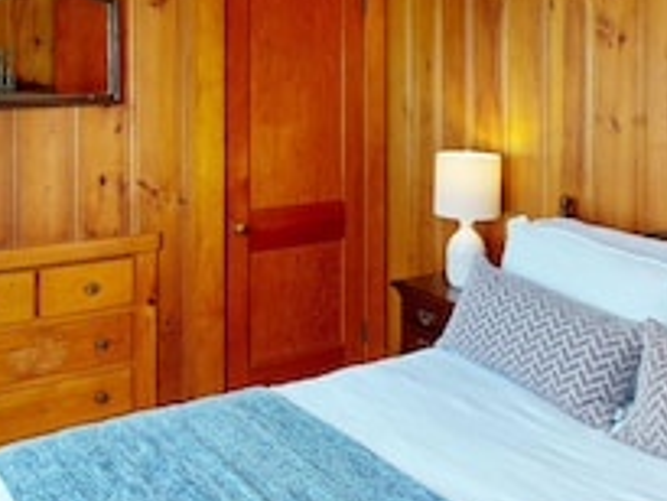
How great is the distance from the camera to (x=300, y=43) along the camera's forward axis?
3.74m

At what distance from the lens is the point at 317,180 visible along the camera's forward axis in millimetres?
3866

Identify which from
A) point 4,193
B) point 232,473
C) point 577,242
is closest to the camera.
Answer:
point 232,473

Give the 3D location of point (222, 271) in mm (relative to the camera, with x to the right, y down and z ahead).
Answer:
(-458, 80, 3663)

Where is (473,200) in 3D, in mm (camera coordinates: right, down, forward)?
(534, -197, 3204)

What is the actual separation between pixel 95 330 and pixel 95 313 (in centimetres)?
6

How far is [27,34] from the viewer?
316 centimetres

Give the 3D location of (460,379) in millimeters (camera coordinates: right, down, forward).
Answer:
(360, 352, 2403)

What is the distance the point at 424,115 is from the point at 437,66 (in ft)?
0.75

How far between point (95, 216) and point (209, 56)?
793 mm

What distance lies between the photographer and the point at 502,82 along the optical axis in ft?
11.0

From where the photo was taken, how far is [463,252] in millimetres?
3201

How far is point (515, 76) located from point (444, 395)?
59.9 inches

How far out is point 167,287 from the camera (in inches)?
139

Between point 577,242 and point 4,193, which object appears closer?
point 577,242

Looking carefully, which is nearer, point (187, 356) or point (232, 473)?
point (232, 473)

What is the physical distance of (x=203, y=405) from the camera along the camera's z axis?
222cm

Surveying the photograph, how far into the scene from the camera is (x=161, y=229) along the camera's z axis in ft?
11.5

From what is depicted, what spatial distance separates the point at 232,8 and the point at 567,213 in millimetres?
1616

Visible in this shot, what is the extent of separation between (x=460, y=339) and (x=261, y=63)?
1.69 meters

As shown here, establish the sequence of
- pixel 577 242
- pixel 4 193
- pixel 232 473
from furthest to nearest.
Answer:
pixel 4 193 > pixel 577 242 > pixel 232 473

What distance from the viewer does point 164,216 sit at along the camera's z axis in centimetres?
350
